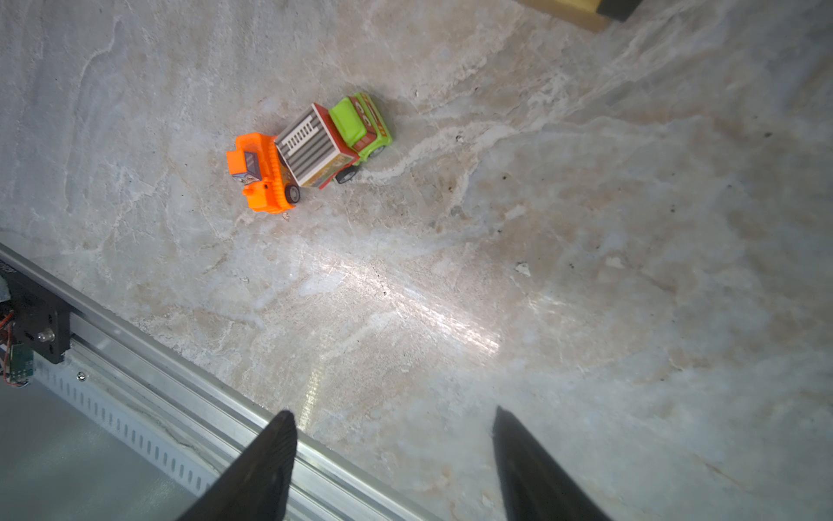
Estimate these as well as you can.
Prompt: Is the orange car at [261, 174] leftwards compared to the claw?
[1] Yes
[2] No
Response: 1

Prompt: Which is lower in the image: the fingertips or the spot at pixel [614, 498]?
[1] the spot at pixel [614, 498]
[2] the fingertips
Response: 1

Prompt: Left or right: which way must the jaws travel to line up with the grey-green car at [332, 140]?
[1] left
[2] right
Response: 1

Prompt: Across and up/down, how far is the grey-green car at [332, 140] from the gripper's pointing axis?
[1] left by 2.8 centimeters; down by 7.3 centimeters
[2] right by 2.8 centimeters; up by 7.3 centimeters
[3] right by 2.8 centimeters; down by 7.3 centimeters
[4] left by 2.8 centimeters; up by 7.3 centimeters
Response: 4

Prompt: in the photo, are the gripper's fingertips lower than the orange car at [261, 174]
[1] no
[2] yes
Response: 2

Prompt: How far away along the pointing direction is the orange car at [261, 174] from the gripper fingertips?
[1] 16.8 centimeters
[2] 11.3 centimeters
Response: 2

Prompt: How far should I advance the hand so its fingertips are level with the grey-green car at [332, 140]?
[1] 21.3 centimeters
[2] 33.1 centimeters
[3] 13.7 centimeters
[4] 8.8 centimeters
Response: 4

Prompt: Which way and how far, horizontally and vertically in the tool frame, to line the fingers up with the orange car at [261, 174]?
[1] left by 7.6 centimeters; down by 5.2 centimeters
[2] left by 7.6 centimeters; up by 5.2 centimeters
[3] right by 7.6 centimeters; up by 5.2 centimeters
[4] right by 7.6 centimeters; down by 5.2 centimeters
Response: 2

